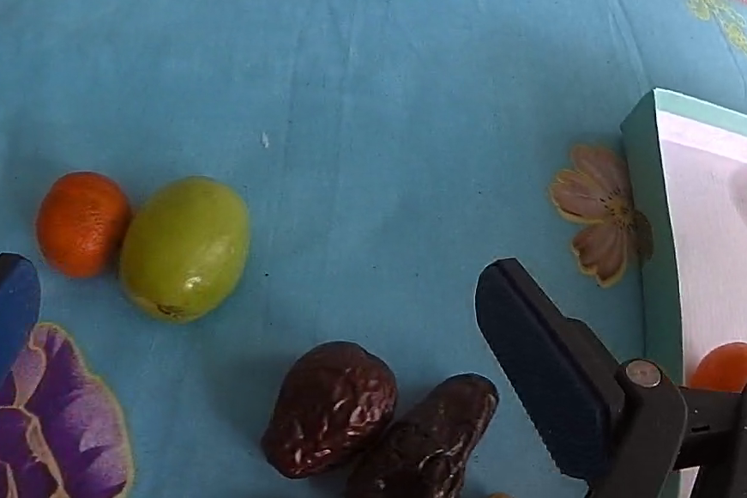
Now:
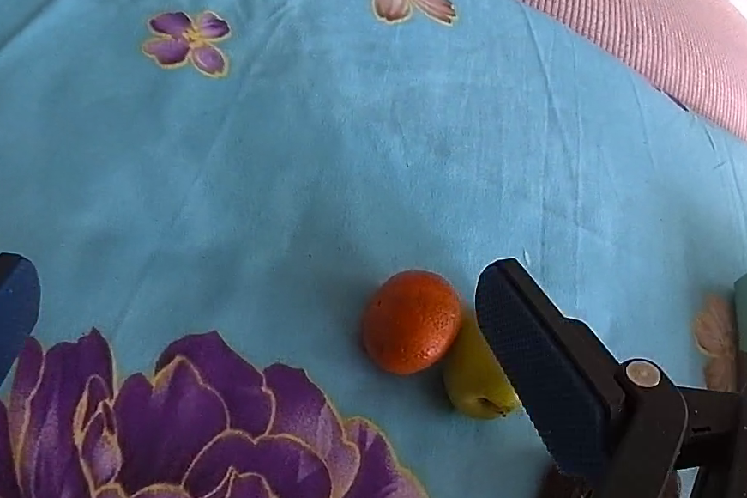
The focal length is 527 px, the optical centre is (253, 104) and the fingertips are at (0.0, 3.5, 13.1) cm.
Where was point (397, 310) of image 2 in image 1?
[46, 212]
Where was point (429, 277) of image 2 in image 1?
[81, 178]
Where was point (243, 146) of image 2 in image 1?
out of view
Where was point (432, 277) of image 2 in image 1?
[86, 177]
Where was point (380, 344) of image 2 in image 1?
[46, 249]
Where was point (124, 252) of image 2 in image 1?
out of view
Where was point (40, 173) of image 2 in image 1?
out of view
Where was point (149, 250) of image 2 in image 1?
out of view
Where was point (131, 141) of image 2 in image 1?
out of view
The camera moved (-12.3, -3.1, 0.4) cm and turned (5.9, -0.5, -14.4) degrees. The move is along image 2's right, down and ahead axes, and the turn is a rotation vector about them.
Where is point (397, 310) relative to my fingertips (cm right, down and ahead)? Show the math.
In image 1: (46, 212)
Lens distortion: too large to triangulate
Depth by eye ≈ 15.5 cm
Right of the camera ≈ 4.6 cm
Down from the camera ≈ 6.6 cm
From the fingertips = (right, down, depth) - fingertips = (4.6, 6.6, 15.5) - (0.0, 3.5, 13.1) = (4.6, 3.1, 2.4) cm
Between the fingers? no
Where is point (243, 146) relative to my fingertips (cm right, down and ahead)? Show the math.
In image 1: out of view, so can't triangulate
Depth by eye ≈ 21.0 cm
Right of the camera = (x - centre x) × depth / focal length = (243 - 253) × 21.0 / 527 = -0.4 cm
Down from the camera = (y - centre y) × depth / focal length = (146 - 104) × 21.0 / 527 = 1.7 cm
From the fingertips = (right, down, depth) - fingertips = (-0.4, 1.7, 21.0) - (0.0, 3.5, 13.1) = (-0.4, -1.8, 7.9) cm
Between the fingers? no
